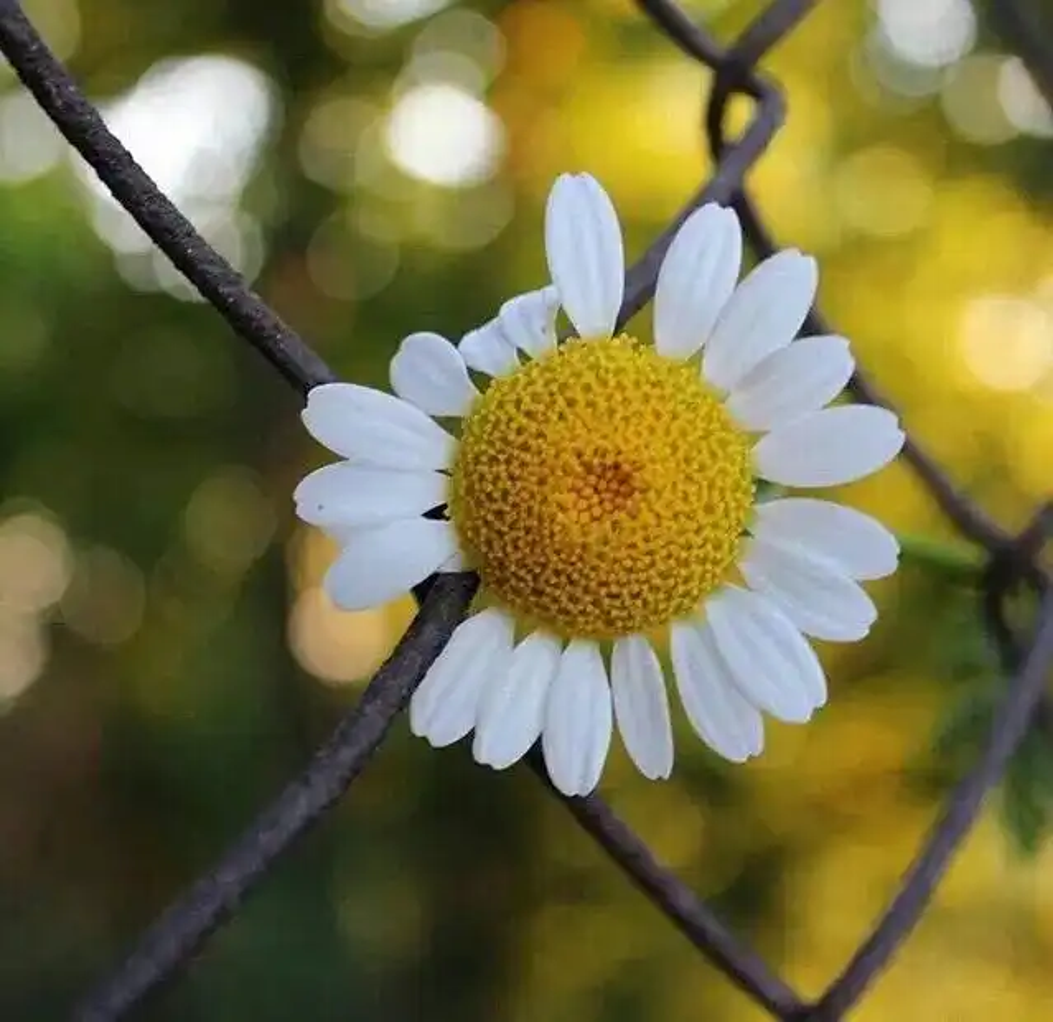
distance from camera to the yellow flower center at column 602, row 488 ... 11.6 centimetres
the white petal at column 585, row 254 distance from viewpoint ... 11.7 centimetres
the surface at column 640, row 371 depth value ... 12.0 centimetres
